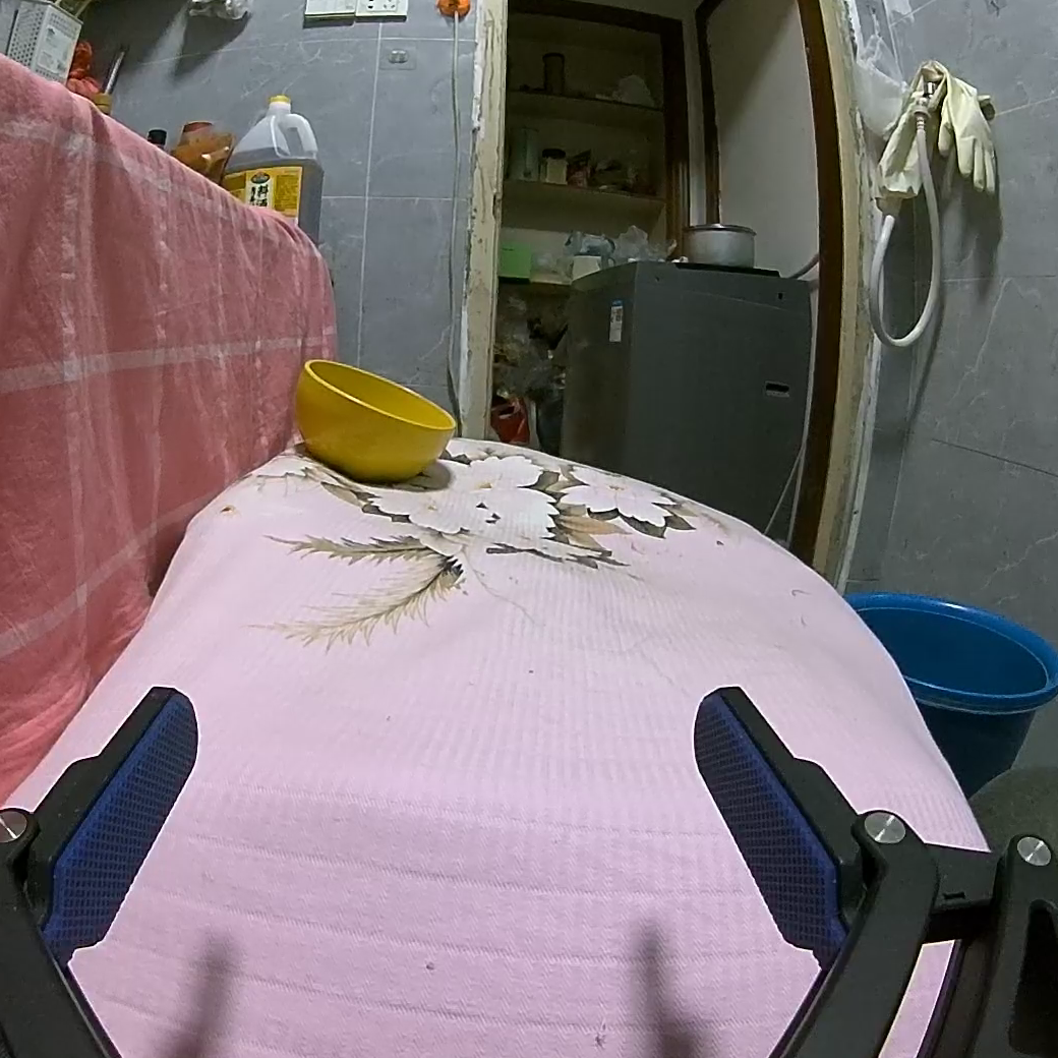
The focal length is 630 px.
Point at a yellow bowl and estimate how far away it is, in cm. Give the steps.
Pixel: (370, 427)
Endpoints: (296, 395), (435, 458)
Apparent size = sqrt((435 - 296)**2 + (458 - 395)**2) = 153 px
Physical size ~ 12.1 cm
Depth = focal length * physical size / apparent size = 630 * 12.1 / 153 = 49.8 cm
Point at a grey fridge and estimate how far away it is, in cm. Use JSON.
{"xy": [687, 363], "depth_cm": 128.6}
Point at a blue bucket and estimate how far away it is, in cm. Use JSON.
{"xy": [963, 648], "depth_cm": 47.7}
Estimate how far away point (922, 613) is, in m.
0.521
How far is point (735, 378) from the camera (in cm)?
130.0
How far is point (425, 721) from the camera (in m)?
0.206
